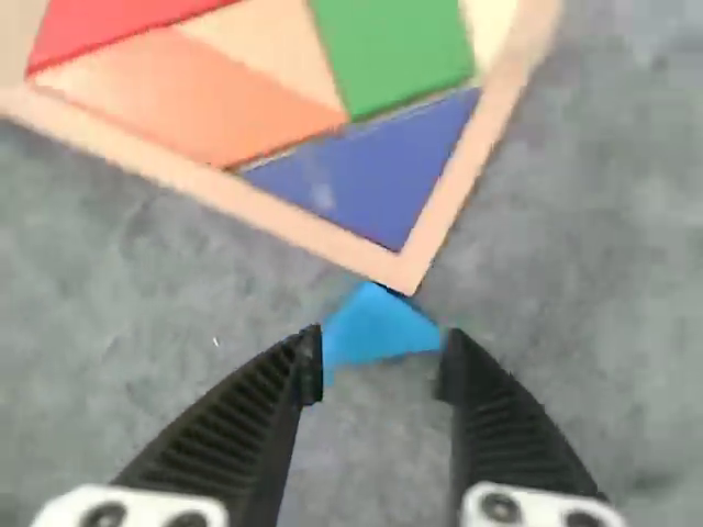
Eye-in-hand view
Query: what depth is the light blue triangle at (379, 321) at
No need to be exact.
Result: 15 cm.
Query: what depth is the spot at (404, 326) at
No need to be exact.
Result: 15 cm.
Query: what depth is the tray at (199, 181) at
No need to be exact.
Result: 13 cm.
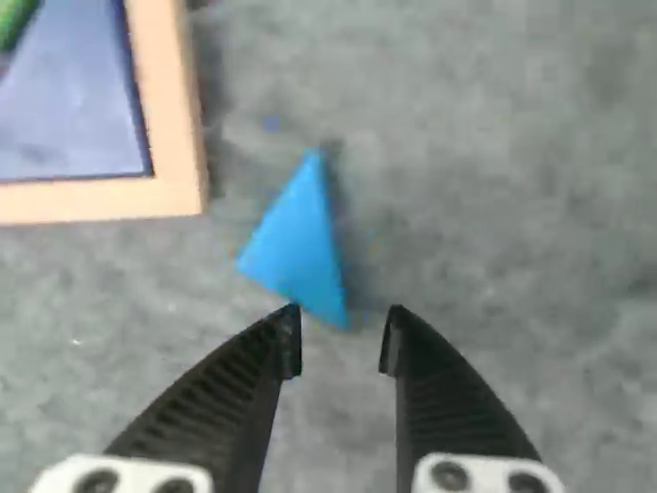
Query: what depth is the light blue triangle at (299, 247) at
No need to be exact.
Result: 11 cm.
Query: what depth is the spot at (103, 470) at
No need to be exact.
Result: 7 cm.
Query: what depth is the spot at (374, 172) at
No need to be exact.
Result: 11 cm.
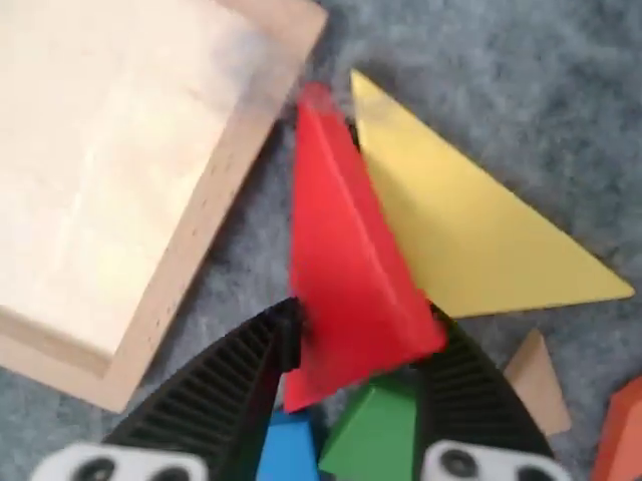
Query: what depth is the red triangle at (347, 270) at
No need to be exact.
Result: 10 cm.
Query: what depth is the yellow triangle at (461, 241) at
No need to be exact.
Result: 12 cm.
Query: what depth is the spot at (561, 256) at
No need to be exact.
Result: 12 cm.
